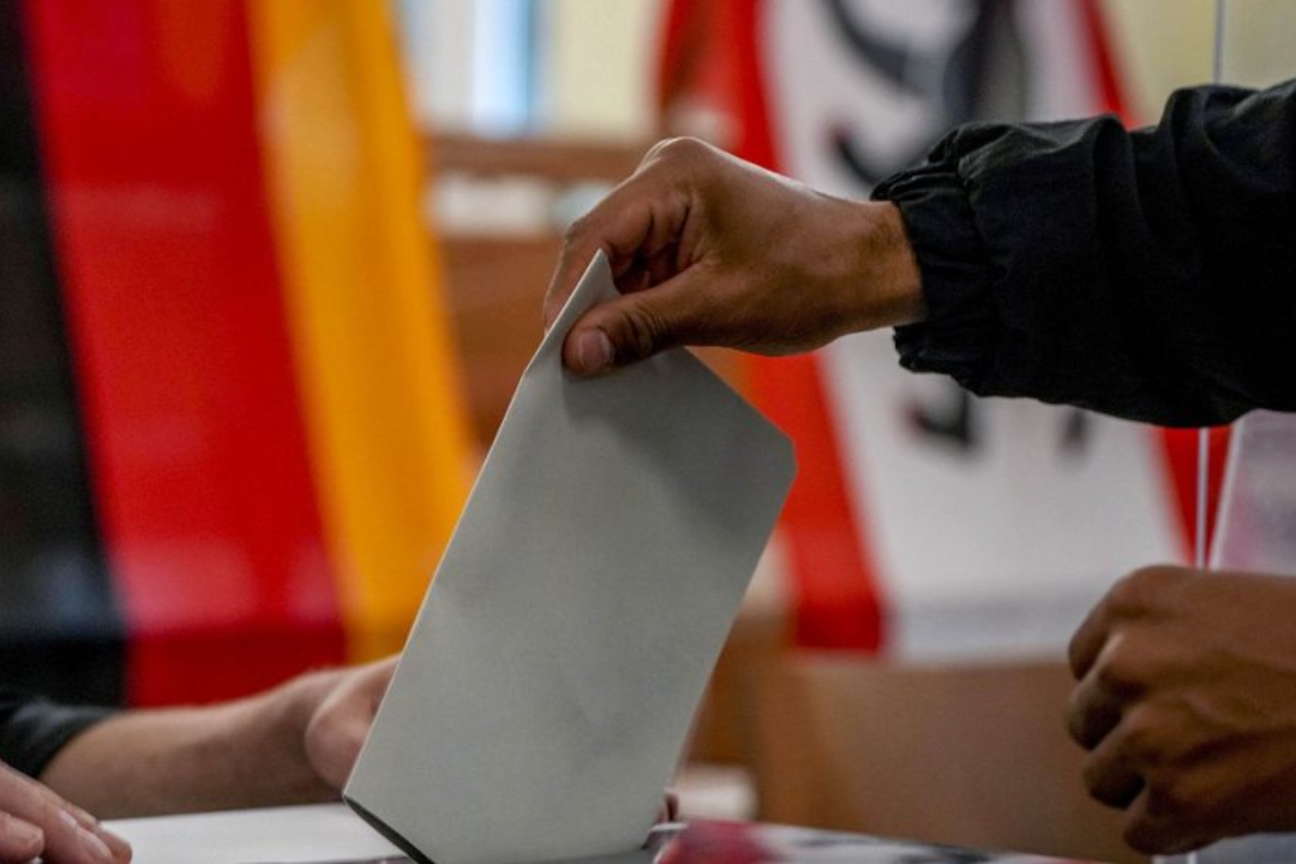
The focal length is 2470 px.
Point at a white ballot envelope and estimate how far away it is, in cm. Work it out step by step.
Location: (573, 614)
Endpoints: (453, 863), (693, 360)
Span in the image = sqrt((693 - 453)**2 + (863 - 360)**2) = 557 px
Physical span ~ 20.5 cm
Depth = focal length * physical span / span in the image = 2470 * 20.5 / 557 = 90.9 cm
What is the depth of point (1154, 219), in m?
1.042
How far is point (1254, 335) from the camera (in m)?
1.062
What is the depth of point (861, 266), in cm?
102.7
